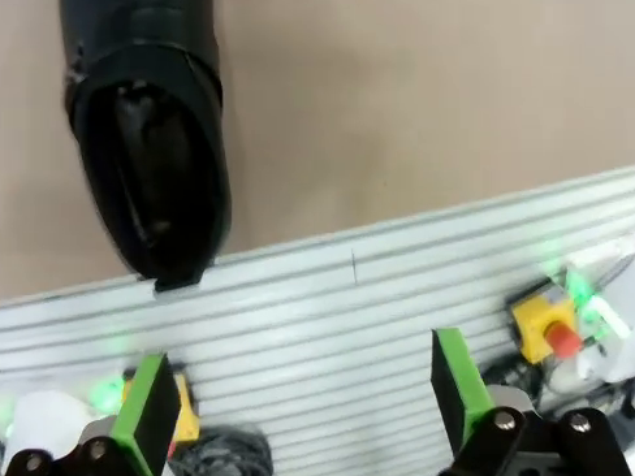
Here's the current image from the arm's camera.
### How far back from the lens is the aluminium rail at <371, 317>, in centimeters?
Looks like 55.6 cm.

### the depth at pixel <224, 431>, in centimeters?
Roughly 59.6 cm from the viewpoint.

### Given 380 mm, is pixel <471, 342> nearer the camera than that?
no

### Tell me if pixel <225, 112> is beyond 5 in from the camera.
yes

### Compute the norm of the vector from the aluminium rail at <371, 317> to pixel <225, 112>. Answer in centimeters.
Roughly 34.3 cm.

